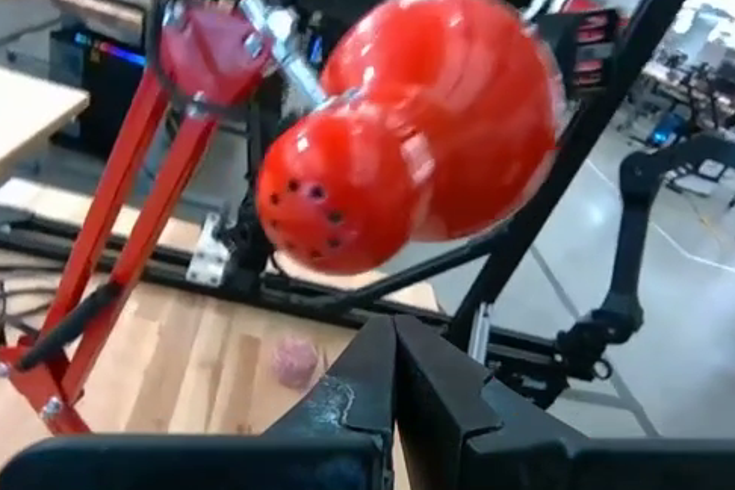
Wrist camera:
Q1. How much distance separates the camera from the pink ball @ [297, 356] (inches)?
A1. 25.5 inches

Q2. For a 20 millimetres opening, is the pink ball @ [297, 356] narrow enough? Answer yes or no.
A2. No

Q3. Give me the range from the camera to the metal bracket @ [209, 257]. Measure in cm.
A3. 77.8 centimetres

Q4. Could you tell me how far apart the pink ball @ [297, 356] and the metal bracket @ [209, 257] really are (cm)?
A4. 24.0 centimetres

